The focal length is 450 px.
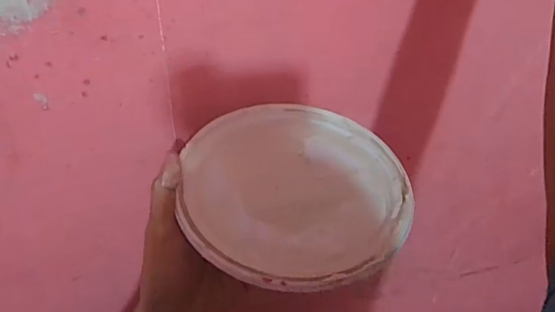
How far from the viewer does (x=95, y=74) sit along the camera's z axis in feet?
1.221

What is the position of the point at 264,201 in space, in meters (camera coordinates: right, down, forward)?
(-0.010, 0.035, 0.340)

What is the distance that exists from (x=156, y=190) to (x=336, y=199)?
0.133 meters

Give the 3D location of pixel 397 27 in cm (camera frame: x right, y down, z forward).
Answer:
(11.4, -12.3, 42.7)

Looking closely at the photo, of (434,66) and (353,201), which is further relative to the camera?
(434,66)

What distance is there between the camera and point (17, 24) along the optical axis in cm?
32.9

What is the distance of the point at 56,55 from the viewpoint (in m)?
0.350

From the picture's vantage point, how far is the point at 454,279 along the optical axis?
2.460 ft

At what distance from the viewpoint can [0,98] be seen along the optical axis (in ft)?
1.177

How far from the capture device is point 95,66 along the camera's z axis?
0.366 metres

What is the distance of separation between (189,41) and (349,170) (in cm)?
17.1

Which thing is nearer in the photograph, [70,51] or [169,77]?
[70,51]

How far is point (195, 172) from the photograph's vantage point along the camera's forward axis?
346 mm

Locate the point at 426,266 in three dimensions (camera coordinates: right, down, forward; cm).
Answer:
(25.8, 19.1, 77.6)

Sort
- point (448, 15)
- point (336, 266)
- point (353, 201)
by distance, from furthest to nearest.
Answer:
point (448, 15) > point (353, 201) > point (336, 266)

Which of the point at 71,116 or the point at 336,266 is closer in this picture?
the point at 336,266

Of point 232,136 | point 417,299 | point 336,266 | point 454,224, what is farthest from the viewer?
point 417,299

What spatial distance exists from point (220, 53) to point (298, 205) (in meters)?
0.153

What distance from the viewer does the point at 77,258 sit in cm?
51.5

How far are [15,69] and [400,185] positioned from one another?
312mm

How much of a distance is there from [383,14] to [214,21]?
155 mm

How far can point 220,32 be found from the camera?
37.9 centimetres

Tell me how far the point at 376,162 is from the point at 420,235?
0.446 meters
